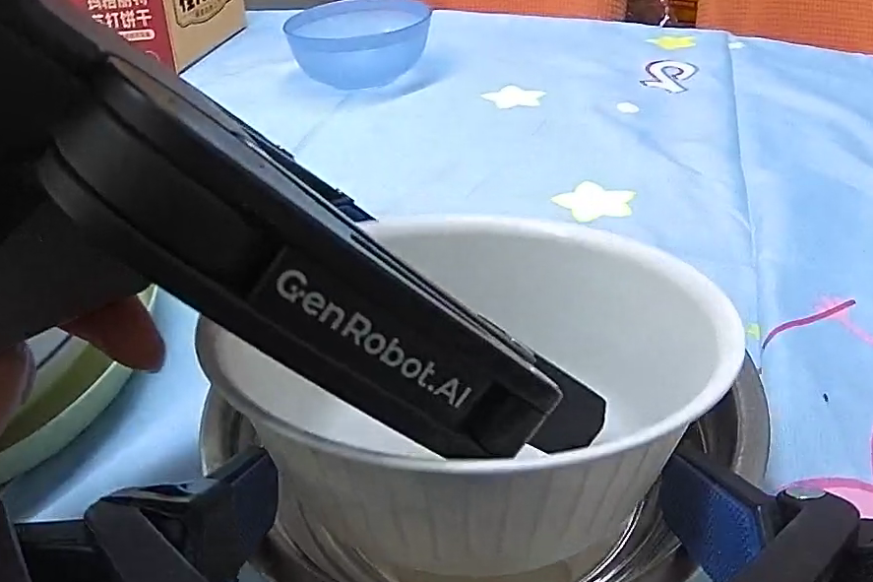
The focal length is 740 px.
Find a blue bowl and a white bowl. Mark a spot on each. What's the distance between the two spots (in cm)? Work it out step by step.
Blue bowl: pixel (354, 44), depth ≈ 43.9 cm
White bowl: pixel (616, 311), depth ≈ 16.3 cm
Difference in the image plane ≈ 18.6 cm
Depth difference = 43.9 - 16.3 = 27.6 cm
Straight-line distance = √(difference in the image plane² + depth difference²) = √(18.6² + 27.6²) = 33.3 cm
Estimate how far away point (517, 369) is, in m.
0.110
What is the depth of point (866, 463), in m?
0.211
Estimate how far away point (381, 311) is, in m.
0.101
